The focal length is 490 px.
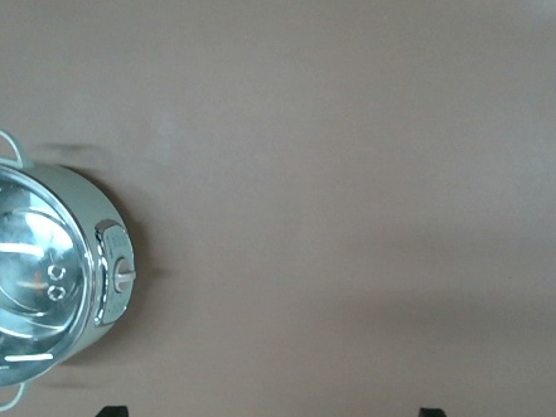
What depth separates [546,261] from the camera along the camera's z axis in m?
0.62

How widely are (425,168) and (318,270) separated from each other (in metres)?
0.19

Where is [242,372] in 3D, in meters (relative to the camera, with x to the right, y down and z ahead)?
(-0.048, 0.222, 0.648)

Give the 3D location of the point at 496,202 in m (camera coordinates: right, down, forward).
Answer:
(0.285, -0.008, 0.626)

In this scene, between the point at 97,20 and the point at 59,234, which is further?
the point at 97,20

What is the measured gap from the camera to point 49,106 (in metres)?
0.65

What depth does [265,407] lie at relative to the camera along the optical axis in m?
0.65

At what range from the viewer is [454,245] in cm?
63.0

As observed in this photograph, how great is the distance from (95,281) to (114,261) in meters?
0.04

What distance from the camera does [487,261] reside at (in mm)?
629

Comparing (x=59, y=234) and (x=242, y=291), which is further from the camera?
(x=242, y=291)

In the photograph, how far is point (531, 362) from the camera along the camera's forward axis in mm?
630

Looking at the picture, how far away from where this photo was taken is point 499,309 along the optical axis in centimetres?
63.0

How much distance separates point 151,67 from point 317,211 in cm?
27.7

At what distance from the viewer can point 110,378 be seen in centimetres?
65.7

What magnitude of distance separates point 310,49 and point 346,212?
8.26 inches

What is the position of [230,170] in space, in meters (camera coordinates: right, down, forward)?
(-0.061, -0.048, 0.641)

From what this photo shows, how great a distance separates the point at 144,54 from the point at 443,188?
0.42m

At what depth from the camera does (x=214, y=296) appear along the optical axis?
64.7cm

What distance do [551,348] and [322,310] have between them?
0.32m
